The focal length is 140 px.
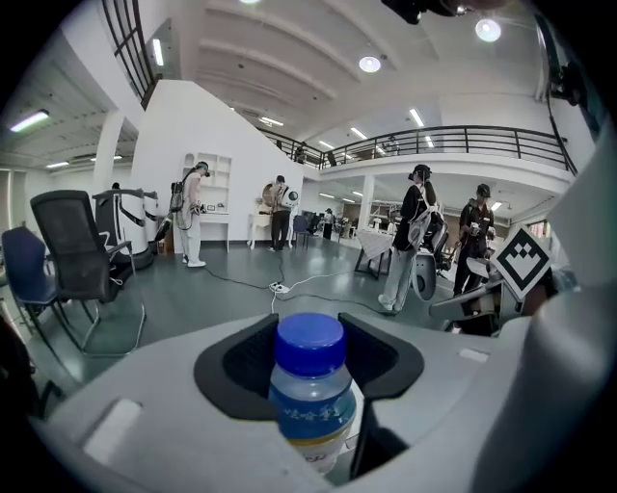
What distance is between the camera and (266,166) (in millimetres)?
3190

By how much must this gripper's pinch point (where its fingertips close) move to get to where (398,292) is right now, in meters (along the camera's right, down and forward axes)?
(0.990, 0.481, 1.274)

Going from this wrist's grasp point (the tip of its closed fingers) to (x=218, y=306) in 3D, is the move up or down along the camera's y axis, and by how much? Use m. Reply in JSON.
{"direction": "down", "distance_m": 0.535}

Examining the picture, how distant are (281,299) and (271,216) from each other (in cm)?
219.1

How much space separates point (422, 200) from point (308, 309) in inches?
59.29

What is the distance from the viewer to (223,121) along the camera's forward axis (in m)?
2.291

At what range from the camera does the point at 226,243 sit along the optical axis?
10.140ft

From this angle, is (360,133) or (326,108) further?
(360,133)

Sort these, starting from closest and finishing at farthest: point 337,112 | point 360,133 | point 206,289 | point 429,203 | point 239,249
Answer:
point 429,203
point 206,289
point 239,249
point 337,112
point 360,133

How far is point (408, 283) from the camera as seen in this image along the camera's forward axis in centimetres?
132.4

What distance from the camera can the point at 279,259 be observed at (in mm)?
2688

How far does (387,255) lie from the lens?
2.367 metres

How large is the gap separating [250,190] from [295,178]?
54.26 inches

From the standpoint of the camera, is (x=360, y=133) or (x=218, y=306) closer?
(x=218, y=306)

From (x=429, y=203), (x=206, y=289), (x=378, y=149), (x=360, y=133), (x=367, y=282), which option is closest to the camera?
(x=429, y=203)

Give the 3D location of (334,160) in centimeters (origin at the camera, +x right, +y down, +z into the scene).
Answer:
(117.1, -355.9, 568.6)

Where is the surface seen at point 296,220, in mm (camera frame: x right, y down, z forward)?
(-271, -617, 3815)

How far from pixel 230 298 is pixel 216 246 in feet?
6.623

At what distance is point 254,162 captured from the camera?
2965 mm

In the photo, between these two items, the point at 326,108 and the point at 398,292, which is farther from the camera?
the point at 326,108

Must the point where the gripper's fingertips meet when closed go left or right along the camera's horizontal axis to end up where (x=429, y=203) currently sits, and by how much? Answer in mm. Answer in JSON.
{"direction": "right", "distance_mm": 1127}

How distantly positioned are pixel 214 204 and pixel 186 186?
3.763ft

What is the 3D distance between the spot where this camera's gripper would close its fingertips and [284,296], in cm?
153.2

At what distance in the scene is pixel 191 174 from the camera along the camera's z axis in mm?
1592

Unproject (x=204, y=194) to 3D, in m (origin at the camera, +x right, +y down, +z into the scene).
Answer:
(-2.055, -0.997, 2.513)

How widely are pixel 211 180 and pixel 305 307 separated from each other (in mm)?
2911

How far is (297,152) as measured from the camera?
212.85 inches
